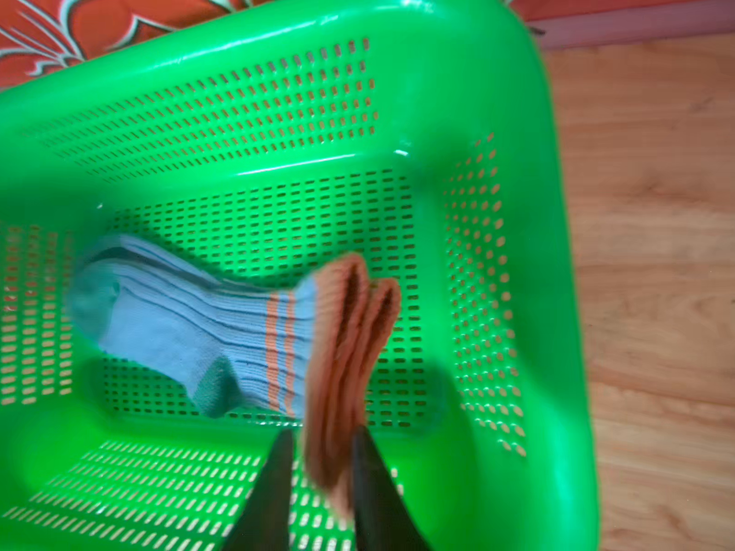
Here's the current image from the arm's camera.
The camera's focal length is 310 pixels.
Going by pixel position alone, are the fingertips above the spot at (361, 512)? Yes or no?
yes
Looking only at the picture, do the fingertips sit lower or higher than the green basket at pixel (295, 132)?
lower
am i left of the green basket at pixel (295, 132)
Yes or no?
no
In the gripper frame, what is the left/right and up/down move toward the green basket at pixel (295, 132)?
2.2 centimeters left, then 7.1 centimeters up
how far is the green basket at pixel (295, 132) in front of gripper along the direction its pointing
17.0 centimeters
